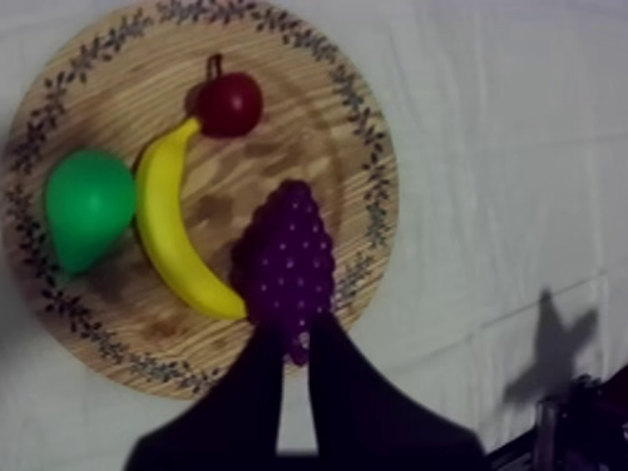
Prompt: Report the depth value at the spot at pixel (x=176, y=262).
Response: 33.0 cm.

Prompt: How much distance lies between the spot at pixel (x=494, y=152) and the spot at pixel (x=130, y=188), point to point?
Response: 36.9 cm.

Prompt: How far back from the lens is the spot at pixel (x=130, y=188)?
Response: 30.0 cm.

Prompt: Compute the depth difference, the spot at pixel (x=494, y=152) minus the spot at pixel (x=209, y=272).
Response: 14.1 cm.

